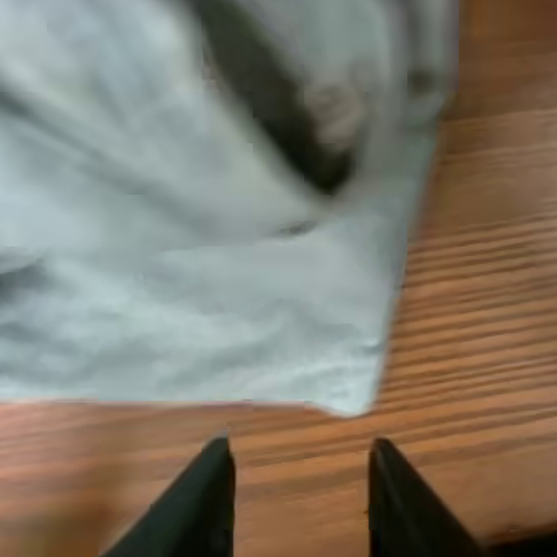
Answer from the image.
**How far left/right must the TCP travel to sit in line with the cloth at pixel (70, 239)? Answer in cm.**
About 8.8 cm to the left.

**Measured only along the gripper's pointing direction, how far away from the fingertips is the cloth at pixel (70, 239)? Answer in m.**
Still 0.113 m.

